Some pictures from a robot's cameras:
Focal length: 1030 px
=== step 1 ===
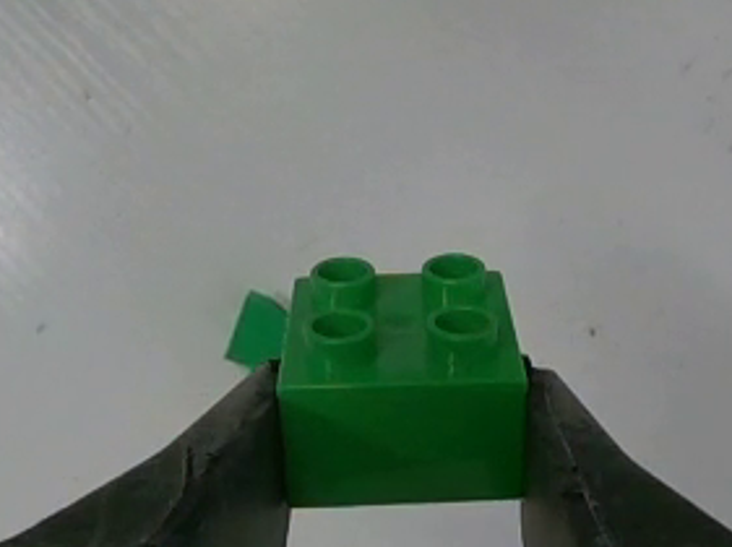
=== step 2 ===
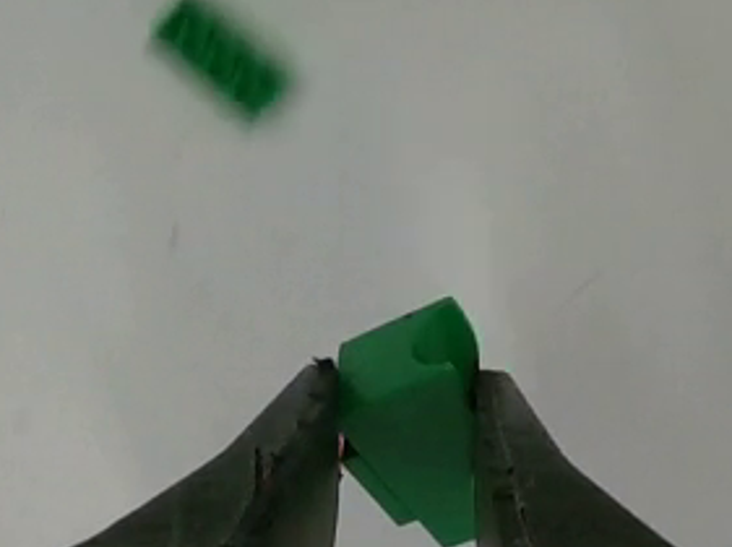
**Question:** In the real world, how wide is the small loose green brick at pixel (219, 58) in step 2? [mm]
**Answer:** Somewhere near 18 millimeters.

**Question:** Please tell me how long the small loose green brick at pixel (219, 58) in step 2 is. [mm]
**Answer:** Around 34 millimeters, longest side.

